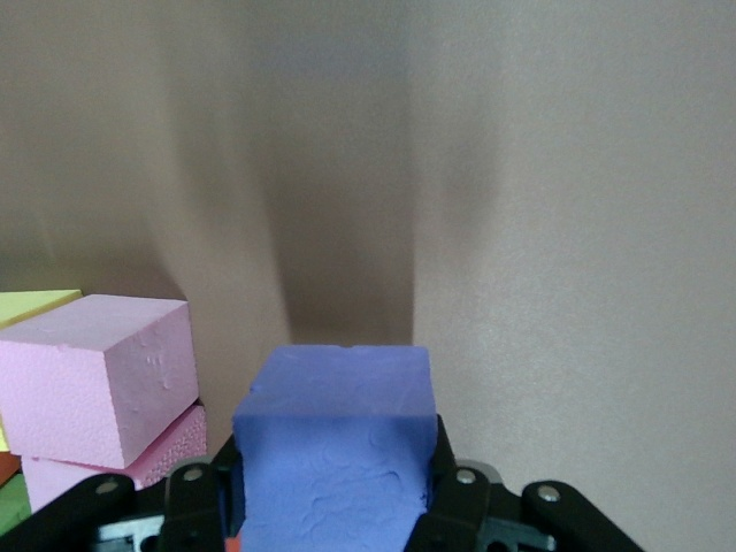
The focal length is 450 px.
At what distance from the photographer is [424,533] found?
87 mm

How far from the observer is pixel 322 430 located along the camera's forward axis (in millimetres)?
123

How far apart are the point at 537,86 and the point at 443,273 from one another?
89mm

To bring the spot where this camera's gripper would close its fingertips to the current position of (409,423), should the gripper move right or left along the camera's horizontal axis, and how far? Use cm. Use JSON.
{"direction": "right", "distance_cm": 2.1}

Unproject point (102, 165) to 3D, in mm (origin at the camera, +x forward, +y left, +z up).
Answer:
(223, 136, 59)

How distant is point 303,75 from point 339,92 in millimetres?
18

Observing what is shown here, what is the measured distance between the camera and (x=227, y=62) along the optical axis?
0.653 ft

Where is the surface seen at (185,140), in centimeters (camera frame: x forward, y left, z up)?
(21.3, 8.9, 6.7)

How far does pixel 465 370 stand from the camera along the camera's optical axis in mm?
226

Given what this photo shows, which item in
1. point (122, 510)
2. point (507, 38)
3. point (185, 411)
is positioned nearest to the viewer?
point (122, 510)

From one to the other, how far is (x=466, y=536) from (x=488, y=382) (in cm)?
14.6

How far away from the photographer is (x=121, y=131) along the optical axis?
0.216 metres

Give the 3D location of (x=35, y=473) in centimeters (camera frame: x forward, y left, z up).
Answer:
(21.4, 16.3, -9.3)

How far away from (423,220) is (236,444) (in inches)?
4.96

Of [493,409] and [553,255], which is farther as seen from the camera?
[493,409]

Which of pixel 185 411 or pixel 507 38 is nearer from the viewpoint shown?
pixel 507 38

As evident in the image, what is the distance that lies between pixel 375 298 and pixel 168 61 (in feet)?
0.480

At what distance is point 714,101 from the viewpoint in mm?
174

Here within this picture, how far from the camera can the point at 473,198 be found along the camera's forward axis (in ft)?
0.656

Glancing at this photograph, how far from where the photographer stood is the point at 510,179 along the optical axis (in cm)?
19.5

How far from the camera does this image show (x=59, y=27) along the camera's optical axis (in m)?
0.206

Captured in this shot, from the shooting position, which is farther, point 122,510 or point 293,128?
point 293,128

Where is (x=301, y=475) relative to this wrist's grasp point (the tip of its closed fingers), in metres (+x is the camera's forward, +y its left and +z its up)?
(-0.040, 0.009, 0.008)

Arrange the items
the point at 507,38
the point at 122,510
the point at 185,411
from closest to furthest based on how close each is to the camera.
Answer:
1. the point at 122,510
2. the point at 507,38
3. the point at 185,411

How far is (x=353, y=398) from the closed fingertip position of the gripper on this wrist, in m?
0.043

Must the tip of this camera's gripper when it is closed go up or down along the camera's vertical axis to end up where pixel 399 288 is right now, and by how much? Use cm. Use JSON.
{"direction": "up", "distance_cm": 5.9}

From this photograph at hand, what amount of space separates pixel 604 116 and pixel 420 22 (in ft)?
0.279
